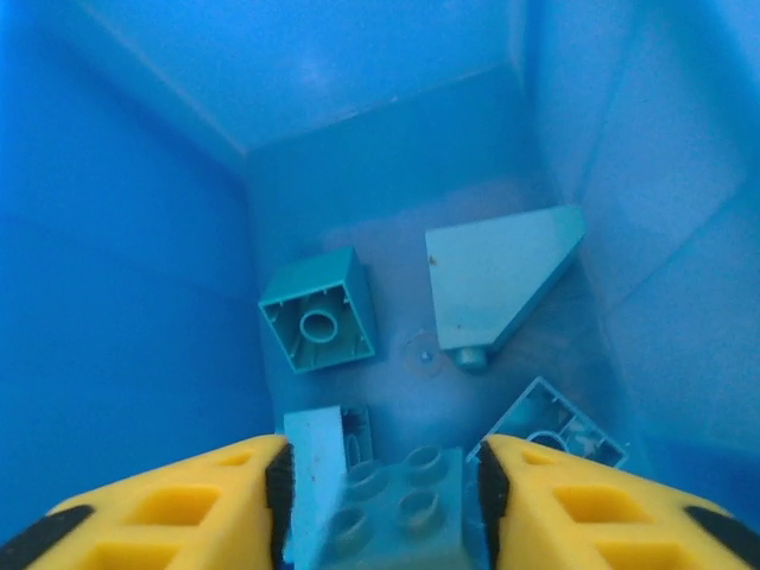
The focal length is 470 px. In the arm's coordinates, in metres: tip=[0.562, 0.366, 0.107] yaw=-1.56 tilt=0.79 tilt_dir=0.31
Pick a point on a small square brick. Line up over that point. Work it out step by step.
Small square brick: at (318, 323)
Going straight down, the gripper lands at: (447, 441)
Offset right in the image ≈ -0.043 m
Offset up in the image ≈ 0.040 m
Image right, in the arm's axes = (cos(yaw), sin(yaw)) = (cos(-1.56), sin(-1.56)) = (0.011, -1.000)
Image up, in the arm's axes = (-sin(yaw), cos(yaw)) = (1.000, 0.011)
Move = offset right × image right + offset up × image up = -0.043 × (0.011, -1.000) + 0.040 × (1.000, 0.011) = (0.040, 0.043) m
Goal = tip + move = (0.562, 0.366) + (0.040, 0.043) = (0.602, 0.409) m
Length of the move = √(0.040² + 0.043²) = 0.059 m
Already lined up (within 0.02 m)? 0.059 ≥ 0.02, so no
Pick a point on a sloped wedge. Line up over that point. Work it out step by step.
Sloped wedge: at (499, 279)
Going straight down, the gripper lands at: (447, 441)
Offset right in the image ≈ 0.023 m
Offset up in the image ≈ 0.048 m
Image right, in the arm's axes = (cos(yaw), sin(yaw)) = (cos(-1.56), sin(-1.56)) = (0.011, -1.000)
Image up, in the arm's axes = (-sin(yaw), cos(yaw)) = (1.000, 0.011)
Move = offset right × image right + offset up × image up = 0.023 × (0.011, -1.000) + 0.048 × (1.000, 0.011) = (0.048, -0.022) m
Goal = tip + move = (0.562, 0.366) + (0.048, -0.022) = (0.610, 0.344) m
Length of the move = √(0.048² + (-0.022)²) = 0.053 m
Already lined up (within 0.02 m)? 0.053 ≥ 0.02, so no
